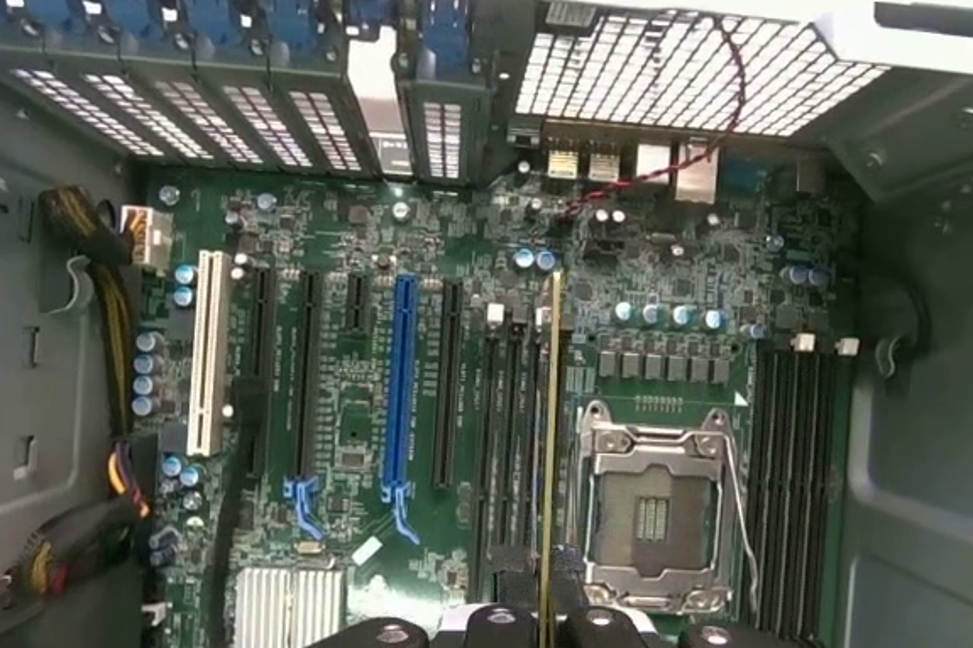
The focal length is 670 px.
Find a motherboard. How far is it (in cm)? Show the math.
Position in the image: (349, 357)
Endpoints: (158, 436), (771, 422)
Span in pixels = sqrt((771 - 158)^2 + (436 - 422)^2) = 613 px
Actual span: about 27.2 cm
Distance = focal length * actual span / span in pixels = 670 * 27.2 / 613 = 29.7 cm
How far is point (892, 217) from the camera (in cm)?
28.8
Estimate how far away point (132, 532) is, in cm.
26.8
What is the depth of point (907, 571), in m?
0.268
